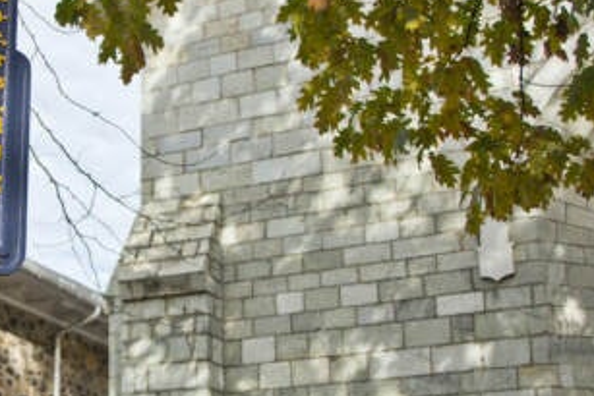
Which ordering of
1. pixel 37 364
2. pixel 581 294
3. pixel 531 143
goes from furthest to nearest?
pixel 37 364
pixel 581 294
pixel 531 143

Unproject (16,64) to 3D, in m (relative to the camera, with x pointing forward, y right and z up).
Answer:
(4.38, -1.10, 0.53)

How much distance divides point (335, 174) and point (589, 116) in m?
5.34

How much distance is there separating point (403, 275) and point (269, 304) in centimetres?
147

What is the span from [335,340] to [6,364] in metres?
7.49

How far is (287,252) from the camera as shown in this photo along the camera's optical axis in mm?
12201

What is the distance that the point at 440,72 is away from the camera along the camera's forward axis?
303 inches

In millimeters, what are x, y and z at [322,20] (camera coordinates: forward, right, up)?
(7360, 148, 1129)

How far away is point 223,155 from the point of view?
505 inches

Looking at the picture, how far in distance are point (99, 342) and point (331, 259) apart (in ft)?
29.0

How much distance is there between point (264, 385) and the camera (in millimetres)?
11888

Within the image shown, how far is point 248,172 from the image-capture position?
1267 cm

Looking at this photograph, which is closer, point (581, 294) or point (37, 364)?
point (581, 294)

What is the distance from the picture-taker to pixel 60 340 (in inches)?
735

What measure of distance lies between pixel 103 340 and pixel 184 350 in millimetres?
8275

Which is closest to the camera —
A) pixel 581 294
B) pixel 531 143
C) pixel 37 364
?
pixel 531 143

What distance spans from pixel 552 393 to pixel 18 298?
971 cm

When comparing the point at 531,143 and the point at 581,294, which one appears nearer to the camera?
the point at 531,143

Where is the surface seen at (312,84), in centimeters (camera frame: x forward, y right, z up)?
(792, 10, 78)

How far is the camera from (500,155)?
7.71 metres

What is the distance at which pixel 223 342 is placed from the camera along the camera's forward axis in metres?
12.1

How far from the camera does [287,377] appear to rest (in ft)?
38.7
